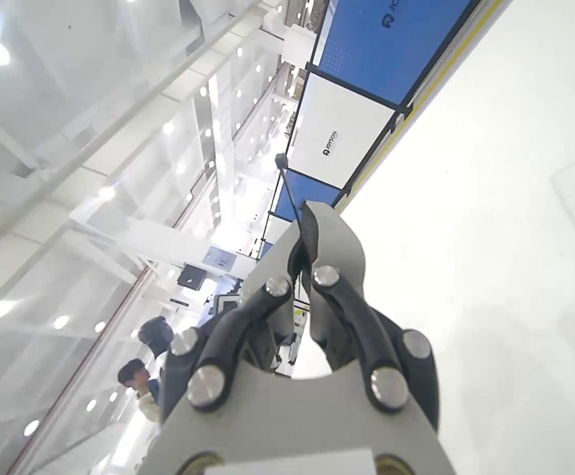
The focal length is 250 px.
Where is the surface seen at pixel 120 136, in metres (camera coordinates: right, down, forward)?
(-4.206, -2.635, 6.261)

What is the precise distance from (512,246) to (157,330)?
1.979 m

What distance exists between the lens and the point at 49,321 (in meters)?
6.442

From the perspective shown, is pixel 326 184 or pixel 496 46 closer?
pixel 496 46

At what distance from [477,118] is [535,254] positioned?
0.214 m

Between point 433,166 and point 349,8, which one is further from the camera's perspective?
point 349,8

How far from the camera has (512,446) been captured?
0.468 feet

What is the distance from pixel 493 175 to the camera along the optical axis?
0.738 feet

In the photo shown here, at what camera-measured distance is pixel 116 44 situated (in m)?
5.898

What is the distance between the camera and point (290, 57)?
8903mm

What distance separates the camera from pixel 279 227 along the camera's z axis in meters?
4.811

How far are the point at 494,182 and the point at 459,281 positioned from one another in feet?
0.351

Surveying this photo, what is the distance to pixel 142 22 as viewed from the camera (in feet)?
19.783

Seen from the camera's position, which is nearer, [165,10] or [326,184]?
[326,184]

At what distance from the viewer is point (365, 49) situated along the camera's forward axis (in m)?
1.932

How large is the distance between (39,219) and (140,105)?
3.704 meters

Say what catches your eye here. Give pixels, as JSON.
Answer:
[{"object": "held zip tie", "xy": [289, 186]}]

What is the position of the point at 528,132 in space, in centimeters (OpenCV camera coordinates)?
(23.1, -10.0, 20.0)
